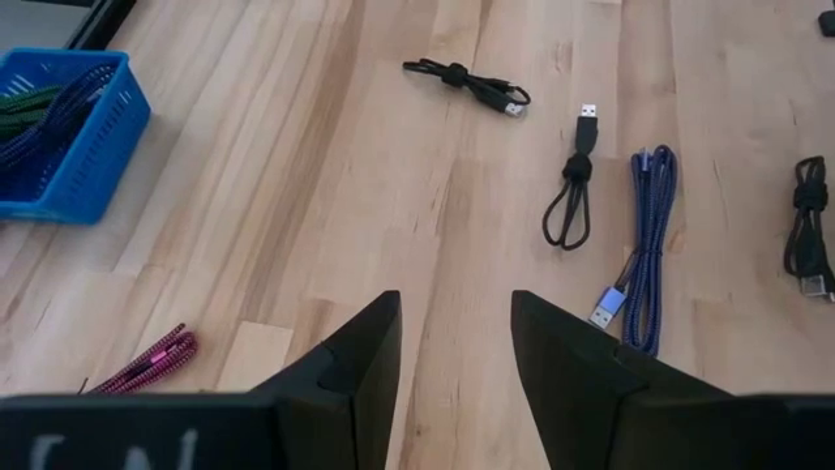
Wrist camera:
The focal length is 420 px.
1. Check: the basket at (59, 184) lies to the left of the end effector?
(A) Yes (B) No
A
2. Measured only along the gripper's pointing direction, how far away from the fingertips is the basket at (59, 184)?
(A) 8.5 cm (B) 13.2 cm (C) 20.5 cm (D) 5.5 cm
C
